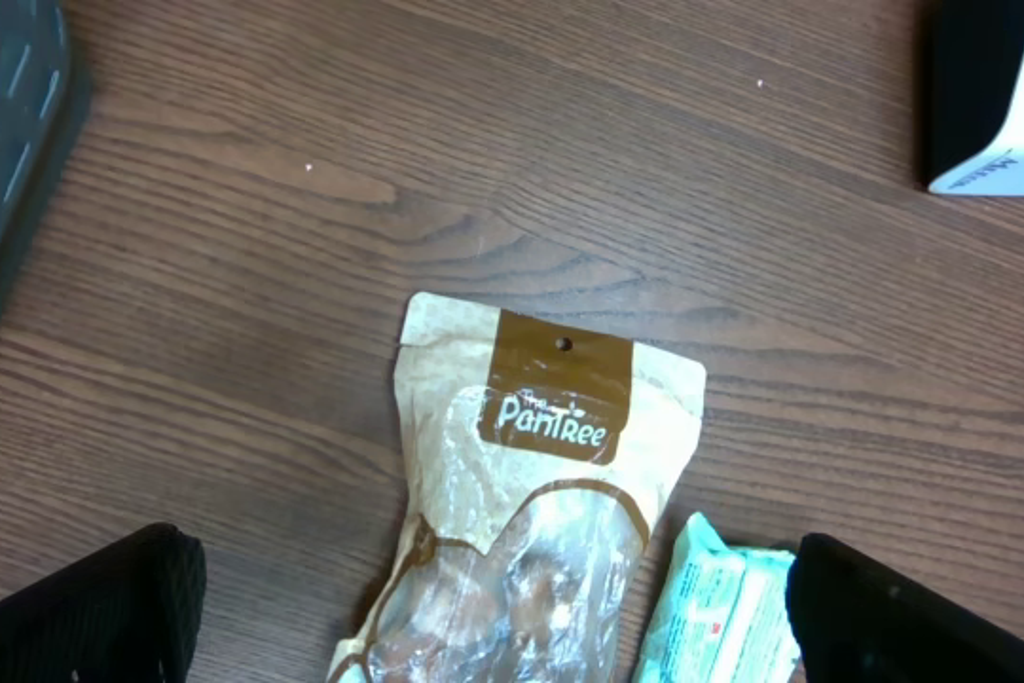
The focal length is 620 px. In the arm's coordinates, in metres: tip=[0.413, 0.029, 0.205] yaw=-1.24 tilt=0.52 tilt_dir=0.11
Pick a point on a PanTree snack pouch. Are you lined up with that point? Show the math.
PanTree snack pouch: at (552, 408)
Where the gripper would land: (437, 438)
Offset right in the picture ≈ 0.052 m
Offset up in the picture ≈ 0.013 m
Picture right, in the arm's axes = (cos(yaw), sin(yaw)) = (cos(-1.24), sin(-1.24)) = (0.325, -0.946)
Picture up, in the arm's axes = (-sin(yaw), cos(yaw)) = (0.946, 0.325)
Move = offset right × picture right + offset up × picture up = 0.052 × (0.325, -0.946) + 0.013 × (0.946, 0.325) = (0.029, -0.045) m
Goal = tip + move = (0.413, 0.029) + (0.029, -0.045) = (0.442, -0.016) m
Length of the move = √(0.029² + (-0.045)²) = 0.054 m
Lined up (within 0.02 m)? 0.054 ≥ 0.02, so no
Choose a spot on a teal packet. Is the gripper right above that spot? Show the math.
Teal packet: at (721, 642)
Where the gripper would land: (437, 438)
Offset right in the picture ≈ 0.134 m
Offset up in the picture ≈ -0.097 m
Picture right, in the arm's axes = (cos(yaw), sin(yaw)) = (cos(-1.24), sin(-1.24)) = (0.325, -0.946)
Picture up, in the arm's axes = (-sin(yaw), cos(yaw)) = (0.946, 0.325)
Move = offset right × picture right + offset up × picture up = 0.134 × (0.325, -0.946) + (-0.097) × (0.946, 0.325) = (-0.048, -0.158) m
Goal = tip + move = (0.413, 0.029) + (-0.048, -0.158) = (0.365, -0.129) m
Length of the move = √((-0.048)² + (-0.158)²) = 0.165 m
Lined up (within 0.02 m)? 0.165 ≥ 0.02, so no
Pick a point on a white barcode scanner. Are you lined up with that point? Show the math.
White barcode scanner: at (1011, 59)
Where the gripper would land: (437, 438)
Offset right in the picture ≈ 0.255 m
Offset up in the picture ≈ 0.172 m
Picture right, in the arm's axes = (cos(yaw), sin(yaw)) = (cos(-1.24), sin(-1.24)) = (0.325, -0.946)
Picture up, in the arm's axes = (-sin(yaw), cos(yaw)) = (0.946, 0.325)
Move = offset right × picture right + offset up × picture up = 0.255 × (0.325, -0.946) + 0.172 × (0.946, 0.325) = (0.246, -0.185) m
Goal = tip + move = (0.413, 0.029) + (0.246, -0.185) = (0.659, -0.156) m
Length of the move = √(0.246² + (-0.185)²) = 0.308 m
Lined up (within 0.02 m)? 0.308 ≥ 0.02, so no
